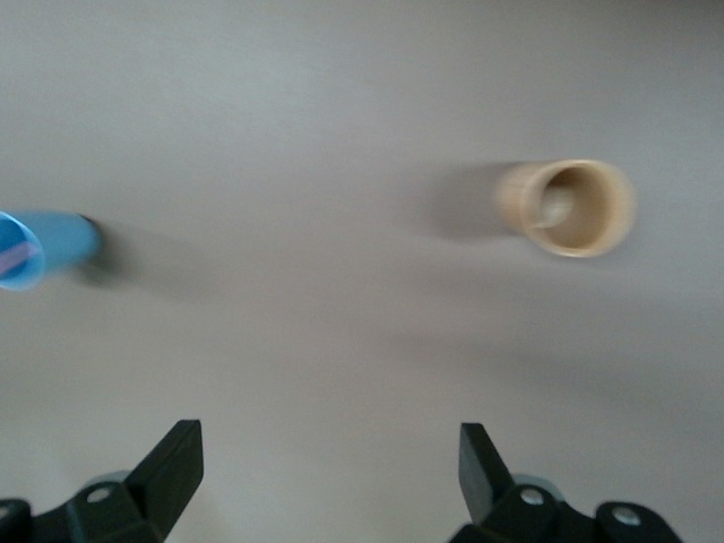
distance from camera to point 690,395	523 mm.
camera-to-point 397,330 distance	538 mm.
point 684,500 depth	557 mm.
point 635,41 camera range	440 mm.
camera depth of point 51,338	585 mm.
